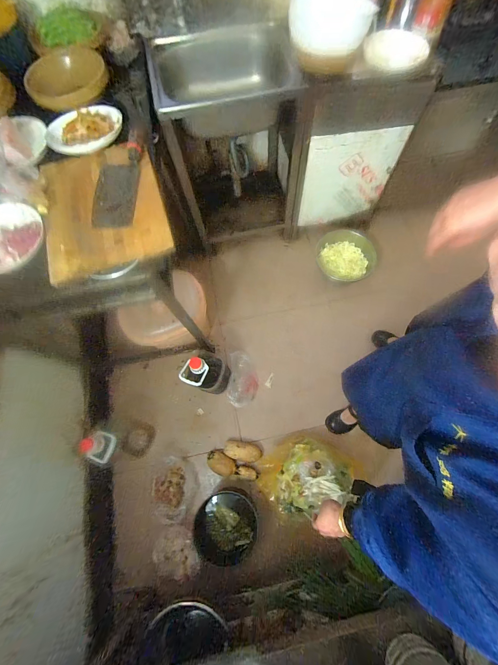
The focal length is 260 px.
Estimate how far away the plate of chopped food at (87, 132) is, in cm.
69.5
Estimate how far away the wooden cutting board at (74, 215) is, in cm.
62.9
